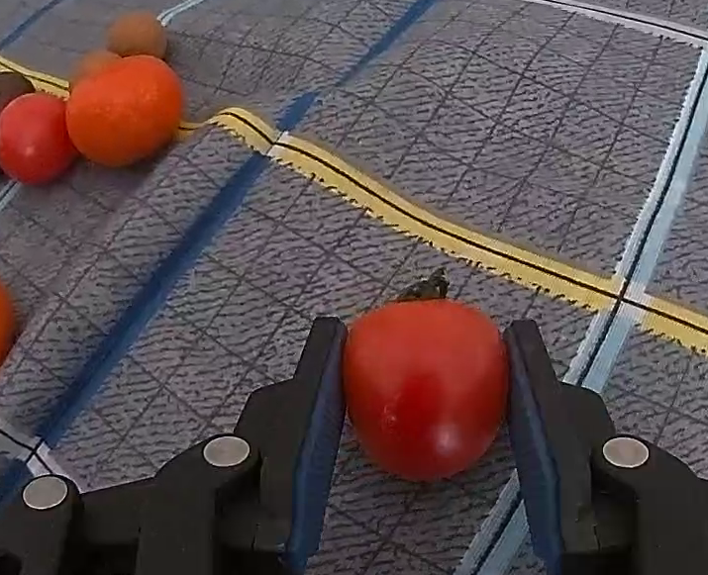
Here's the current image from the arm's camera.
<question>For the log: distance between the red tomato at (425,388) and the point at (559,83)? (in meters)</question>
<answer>0.114 m</answer>
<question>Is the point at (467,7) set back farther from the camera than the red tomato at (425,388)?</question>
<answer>yes</answer>
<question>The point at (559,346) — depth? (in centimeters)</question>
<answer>12.9 cm</answer>
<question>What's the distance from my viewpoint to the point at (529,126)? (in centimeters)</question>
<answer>16.2 cm</answer>
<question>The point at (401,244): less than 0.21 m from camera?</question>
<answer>yes</answer>
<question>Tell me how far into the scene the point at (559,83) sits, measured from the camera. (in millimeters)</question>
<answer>169 mm</answer>
